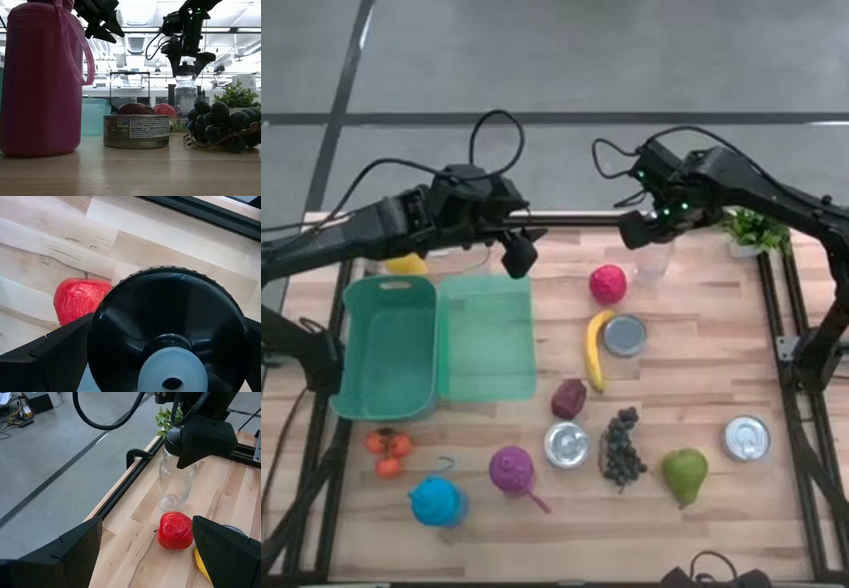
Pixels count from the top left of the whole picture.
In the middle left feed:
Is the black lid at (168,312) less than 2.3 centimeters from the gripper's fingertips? no
